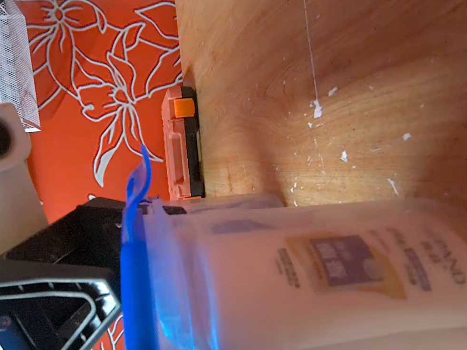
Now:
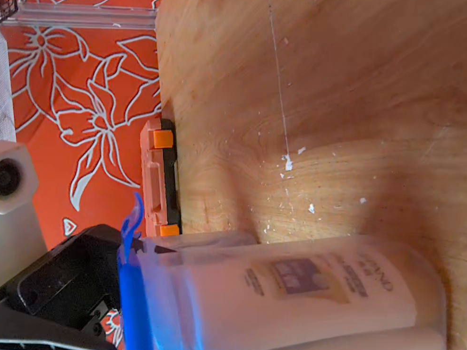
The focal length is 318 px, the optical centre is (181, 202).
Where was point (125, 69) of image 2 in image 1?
[143, 39]
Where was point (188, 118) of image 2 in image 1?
[209, 82]
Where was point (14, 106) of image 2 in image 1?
[35, 83]
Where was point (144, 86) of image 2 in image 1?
[164, 55]
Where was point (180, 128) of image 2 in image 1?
[201, 95]
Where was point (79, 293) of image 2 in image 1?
moved
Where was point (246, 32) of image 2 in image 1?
out of view
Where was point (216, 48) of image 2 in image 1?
out of view
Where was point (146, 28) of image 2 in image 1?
out of view
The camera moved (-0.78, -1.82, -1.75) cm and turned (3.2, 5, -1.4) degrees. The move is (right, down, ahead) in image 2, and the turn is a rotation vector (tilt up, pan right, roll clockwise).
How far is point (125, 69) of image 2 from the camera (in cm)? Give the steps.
Match in image 1: (143, 39)
Lens distortion: small, but non-square pixels can throw off triangulation
Depth ≈ 82.7 cm
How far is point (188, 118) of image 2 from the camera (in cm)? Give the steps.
Match in image 1: (209, 82)
Lens distortion: small, but non-square pixels can throw off triangulation
Depth ≈ 56.8 cm
